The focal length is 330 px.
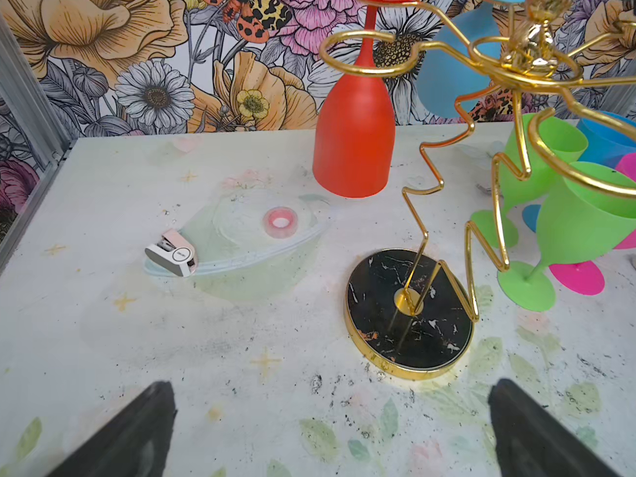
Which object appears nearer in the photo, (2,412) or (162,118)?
(2,412)

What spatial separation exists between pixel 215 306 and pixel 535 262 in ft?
1.46

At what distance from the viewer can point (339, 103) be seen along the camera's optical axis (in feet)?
0.92

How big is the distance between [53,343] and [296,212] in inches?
12.52

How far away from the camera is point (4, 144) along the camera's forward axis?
1.709 ft

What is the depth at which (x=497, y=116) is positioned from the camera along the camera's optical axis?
0.72 metres

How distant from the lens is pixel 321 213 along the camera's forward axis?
51.1cm

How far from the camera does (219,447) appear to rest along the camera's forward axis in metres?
0.32

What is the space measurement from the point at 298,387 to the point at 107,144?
1.713ft

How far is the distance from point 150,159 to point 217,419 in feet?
1.38

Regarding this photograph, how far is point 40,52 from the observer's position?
1.707 ft

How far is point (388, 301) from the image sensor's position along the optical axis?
1.307 feet

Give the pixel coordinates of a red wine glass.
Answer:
[353, 144]

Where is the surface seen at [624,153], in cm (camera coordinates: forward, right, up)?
(37.2, 36.8, 9.6)

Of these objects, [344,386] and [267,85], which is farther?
[267,85]

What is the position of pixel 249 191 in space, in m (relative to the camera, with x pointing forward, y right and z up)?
(0.536, -0.111, 0.073)

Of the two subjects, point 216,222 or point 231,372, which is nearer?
point 231,372

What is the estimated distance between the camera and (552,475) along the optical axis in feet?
0.25
